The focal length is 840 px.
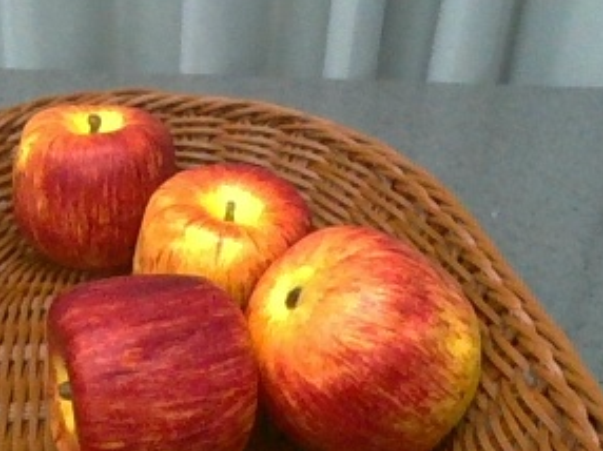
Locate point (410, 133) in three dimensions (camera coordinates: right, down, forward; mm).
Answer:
(70, -61, 574)

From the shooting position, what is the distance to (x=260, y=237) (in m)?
0.292

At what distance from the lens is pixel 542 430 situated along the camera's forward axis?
24.3 centimetres

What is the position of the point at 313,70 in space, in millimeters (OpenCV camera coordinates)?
(7, -120, 661)

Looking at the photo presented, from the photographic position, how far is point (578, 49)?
26.49 inches

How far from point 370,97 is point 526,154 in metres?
0.127

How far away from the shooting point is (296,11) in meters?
0.644

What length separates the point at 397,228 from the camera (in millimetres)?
347

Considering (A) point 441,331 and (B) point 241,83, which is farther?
(B) point 241,83

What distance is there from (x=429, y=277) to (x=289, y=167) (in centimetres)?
15.2

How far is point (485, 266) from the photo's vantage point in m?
0.299

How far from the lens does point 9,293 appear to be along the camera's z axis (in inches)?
13.57

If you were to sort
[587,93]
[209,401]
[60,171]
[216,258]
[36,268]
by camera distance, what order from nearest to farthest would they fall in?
1. [209,401]
2. [216,258]
3. [60,171]
4. [36,268]
5. [587,93]

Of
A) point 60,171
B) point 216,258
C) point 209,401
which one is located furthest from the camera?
point 60,171

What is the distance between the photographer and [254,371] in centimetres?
24.7

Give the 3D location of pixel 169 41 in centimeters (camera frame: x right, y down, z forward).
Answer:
(-10.1, -14.1, 63.7)

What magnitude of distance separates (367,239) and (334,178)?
0.122 metres

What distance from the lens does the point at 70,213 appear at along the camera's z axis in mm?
321

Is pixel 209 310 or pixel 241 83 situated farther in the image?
pixel 241 83

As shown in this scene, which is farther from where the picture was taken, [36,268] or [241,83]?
[241,83]

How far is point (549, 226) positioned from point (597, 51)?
0.832 ft

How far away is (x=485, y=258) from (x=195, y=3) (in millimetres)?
382

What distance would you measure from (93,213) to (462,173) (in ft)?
0.886
